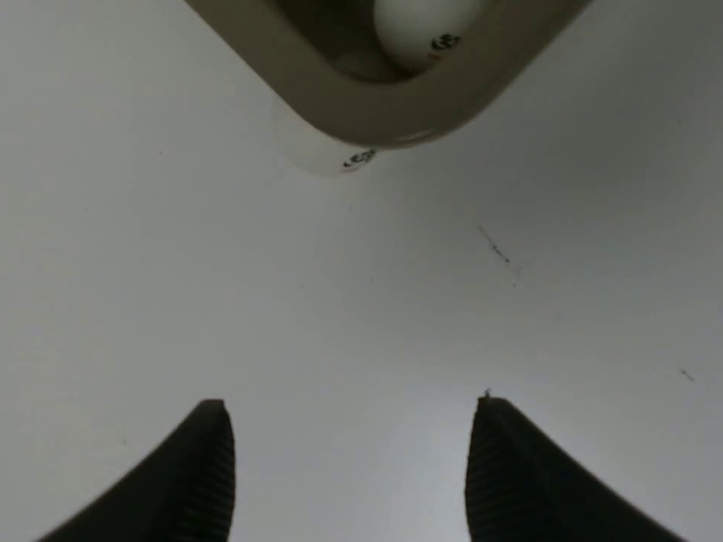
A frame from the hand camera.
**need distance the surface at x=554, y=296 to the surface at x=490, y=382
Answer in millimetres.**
36

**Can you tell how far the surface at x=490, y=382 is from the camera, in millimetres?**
231

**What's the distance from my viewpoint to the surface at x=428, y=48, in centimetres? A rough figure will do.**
19

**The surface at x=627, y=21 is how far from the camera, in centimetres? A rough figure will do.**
23

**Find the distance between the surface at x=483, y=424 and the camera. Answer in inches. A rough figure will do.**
4

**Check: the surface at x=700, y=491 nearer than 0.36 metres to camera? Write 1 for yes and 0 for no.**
1

